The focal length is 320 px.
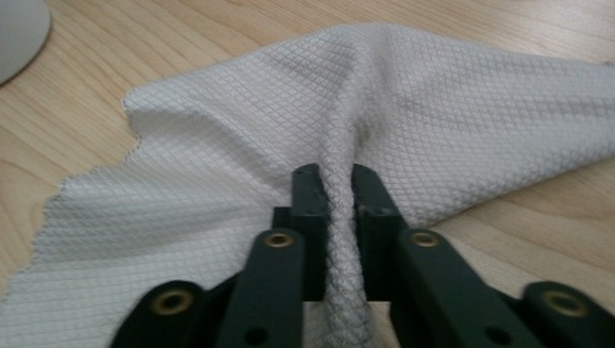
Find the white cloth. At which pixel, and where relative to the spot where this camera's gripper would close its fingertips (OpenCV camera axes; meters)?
(240, 145), offset (-0.030, -0.016, -0.010)

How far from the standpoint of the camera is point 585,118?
10.7cm

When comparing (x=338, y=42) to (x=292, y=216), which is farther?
(x=338, y=42)

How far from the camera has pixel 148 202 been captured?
0.307ft

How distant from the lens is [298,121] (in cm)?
11.2

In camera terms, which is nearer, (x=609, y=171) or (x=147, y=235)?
(x=147, y=235)

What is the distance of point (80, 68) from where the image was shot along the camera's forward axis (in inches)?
5.82

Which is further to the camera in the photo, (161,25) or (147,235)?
(161,25)

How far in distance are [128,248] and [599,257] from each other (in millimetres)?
153

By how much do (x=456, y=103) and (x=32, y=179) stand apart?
0.166 meters

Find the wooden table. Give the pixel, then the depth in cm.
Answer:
(93, 80), 14.5 cm

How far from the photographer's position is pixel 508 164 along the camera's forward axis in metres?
0.097

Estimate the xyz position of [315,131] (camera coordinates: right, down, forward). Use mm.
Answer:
(3, -15, 109)

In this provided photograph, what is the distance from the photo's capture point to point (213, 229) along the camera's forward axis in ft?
0.312

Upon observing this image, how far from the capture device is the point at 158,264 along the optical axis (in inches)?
3.59

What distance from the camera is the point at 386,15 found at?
6.26 inches

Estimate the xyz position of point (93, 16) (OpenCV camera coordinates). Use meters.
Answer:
(-0.111, -0.082, 0.163)

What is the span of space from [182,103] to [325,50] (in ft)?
0.185

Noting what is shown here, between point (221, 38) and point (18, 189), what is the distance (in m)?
0.106
